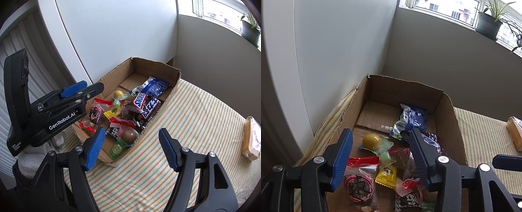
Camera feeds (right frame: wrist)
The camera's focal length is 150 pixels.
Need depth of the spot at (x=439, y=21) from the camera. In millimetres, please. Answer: 572 mm.
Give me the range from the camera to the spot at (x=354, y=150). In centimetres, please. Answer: 21.1 cm.
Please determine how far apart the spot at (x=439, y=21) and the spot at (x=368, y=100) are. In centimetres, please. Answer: Around 54.7 cm.
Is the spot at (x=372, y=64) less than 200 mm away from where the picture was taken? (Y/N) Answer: N
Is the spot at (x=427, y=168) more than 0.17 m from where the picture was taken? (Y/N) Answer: N
